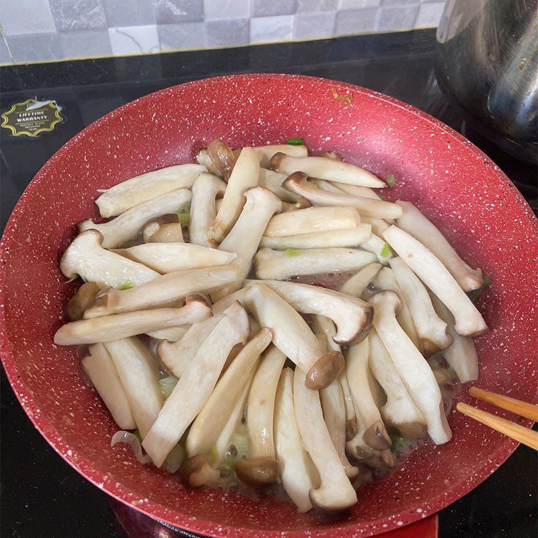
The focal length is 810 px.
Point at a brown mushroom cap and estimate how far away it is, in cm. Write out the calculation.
Location: (257, 471)
Opposite edges: (235, 470), (279, 473)
Apparent span = √((279 − 235)² + (473 − 470)²) = 44 px
Physical span ≈ 2.4 cm
Depth = focal length × physical span / apparent span = 810 × 2.4 / 44 = 44.2 cm
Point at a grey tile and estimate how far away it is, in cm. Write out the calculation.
Location: (35, 48)
Opposite edges: (9, 48), (61, 48)
Apparent span = 61 − 9 = 52 px
Physical span ≈ 4.3 cm
Depth = focal length × physical span / apparent span = 810 × 4.3 / 52 = 67.0 cm
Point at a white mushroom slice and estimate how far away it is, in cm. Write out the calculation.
Location: (196, 384)
Opposite edges: (151, 458), (243, 309)
Apparent span = √((243 − 151)² + (458 − 309)²) = 175 px
Physical span ≈ 9.8 cm
Depth = focal length × physical span / apparent span = 810 × 9.8 / 175 = 45.4 cm
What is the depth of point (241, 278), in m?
0.51
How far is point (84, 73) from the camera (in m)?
0.69
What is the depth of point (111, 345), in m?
0.48
